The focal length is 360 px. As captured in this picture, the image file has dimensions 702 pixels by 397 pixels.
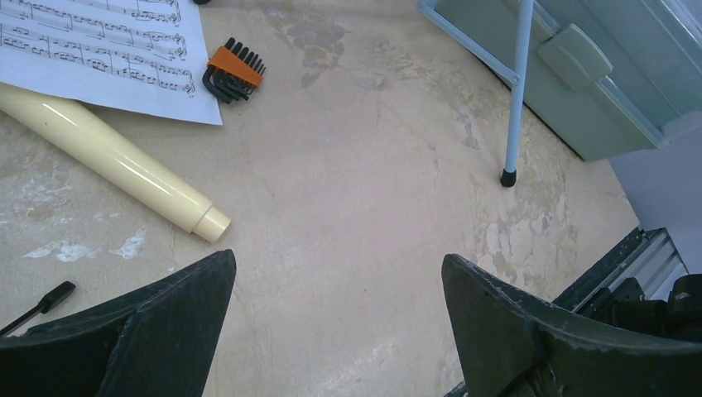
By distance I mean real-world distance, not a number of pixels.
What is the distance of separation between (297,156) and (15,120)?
0.728 feet

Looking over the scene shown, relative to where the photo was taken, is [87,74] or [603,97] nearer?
[87,74]

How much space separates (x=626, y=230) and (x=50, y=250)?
80.9cm

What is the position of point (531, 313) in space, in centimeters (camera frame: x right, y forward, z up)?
(4.1, 8.4, -2.7)

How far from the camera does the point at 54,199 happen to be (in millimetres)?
262

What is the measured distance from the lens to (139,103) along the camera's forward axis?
285 mm

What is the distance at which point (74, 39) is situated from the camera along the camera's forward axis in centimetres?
27.8

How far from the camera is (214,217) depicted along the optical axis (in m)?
0.29

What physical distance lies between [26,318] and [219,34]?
295 millimetres

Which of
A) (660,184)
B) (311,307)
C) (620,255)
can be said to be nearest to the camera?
(311,307)

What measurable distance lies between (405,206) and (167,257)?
9.83 inches

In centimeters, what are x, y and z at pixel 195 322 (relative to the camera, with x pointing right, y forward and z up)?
(-5.0, 11.0, -3.8)

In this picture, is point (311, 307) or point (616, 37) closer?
point (311, 307)

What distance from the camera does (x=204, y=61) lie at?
34.8cm

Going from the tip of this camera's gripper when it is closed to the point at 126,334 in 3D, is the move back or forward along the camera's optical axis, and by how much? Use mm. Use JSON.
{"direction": "back", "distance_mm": 72}

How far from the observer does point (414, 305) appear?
383 millimetres

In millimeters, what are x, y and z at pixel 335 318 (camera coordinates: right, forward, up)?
(-19, 338, -112)

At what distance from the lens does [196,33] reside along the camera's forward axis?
13.96 inches

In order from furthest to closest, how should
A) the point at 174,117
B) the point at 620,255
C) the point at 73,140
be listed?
1. the point at 620,255
2. the point at 174,117
3. the point at 73,140

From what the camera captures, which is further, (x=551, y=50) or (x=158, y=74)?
(x=551, y=50)

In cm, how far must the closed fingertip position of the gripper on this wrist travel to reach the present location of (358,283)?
22.0

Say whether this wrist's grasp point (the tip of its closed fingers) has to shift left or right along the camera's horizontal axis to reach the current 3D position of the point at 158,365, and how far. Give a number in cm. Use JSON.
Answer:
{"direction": "left", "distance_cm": 4.3}

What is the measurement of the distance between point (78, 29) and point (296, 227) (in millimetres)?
244

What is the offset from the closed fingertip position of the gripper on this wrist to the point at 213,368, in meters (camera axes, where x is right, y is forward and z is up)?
(-0.104, 0.131, -0.108)

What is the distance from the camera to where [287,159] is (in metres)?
0.36

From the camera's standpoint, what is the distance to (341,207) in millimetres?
376

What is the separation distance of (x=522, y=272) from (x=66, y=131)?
0.51 metres
